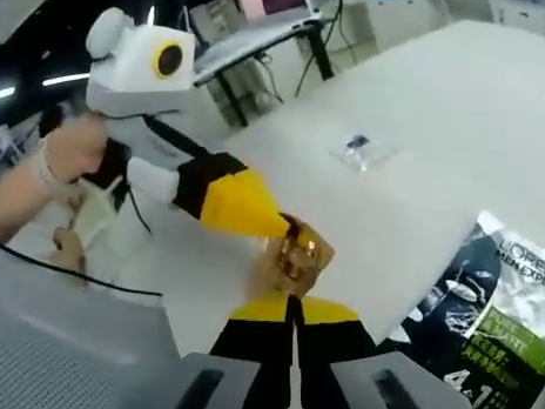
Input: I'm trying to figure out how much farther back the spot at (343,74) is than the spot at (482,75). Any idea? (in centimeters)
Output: 17.4
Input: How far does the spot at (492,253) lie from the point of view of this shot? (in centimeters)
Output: 12.2
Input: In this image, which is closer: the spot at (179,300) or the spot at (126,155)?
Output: spot at (126,155)
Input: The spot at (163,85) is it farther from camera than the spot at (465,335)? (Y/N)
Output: Y.
